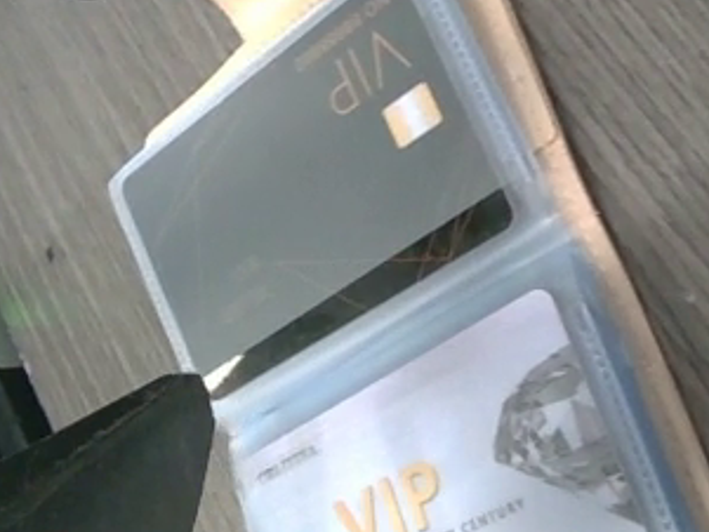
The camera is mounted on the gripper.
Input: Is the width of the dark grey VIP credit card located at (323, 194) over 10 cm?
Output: No.
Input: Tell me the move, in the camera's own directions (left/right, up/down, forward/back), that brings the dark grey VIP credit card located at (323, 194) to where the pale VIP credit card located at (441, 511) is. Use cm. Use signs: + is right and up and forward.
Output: +2.4, -5.9, -1.5
